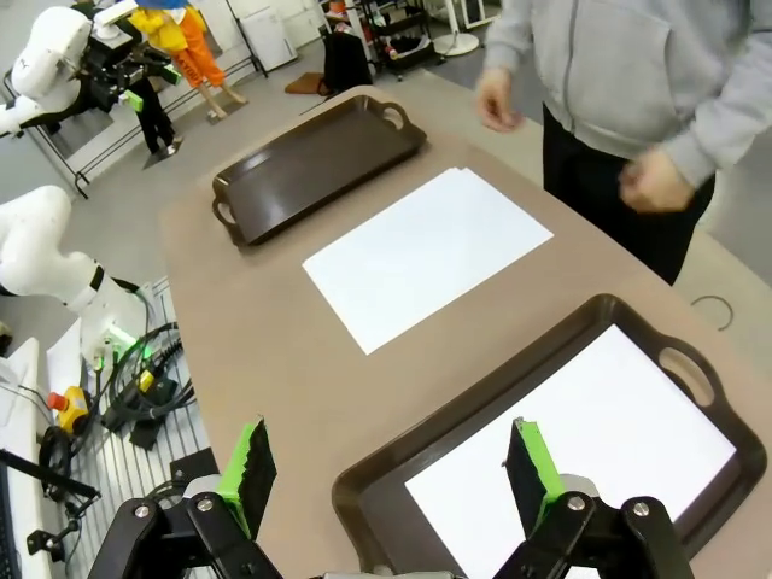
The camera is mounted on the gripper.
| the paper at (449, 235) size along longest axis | 30.7 cm. |
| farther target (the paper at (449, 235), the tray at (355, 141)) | The tray. |
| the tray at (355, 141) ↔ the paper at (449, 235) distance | 34.3 cm. |
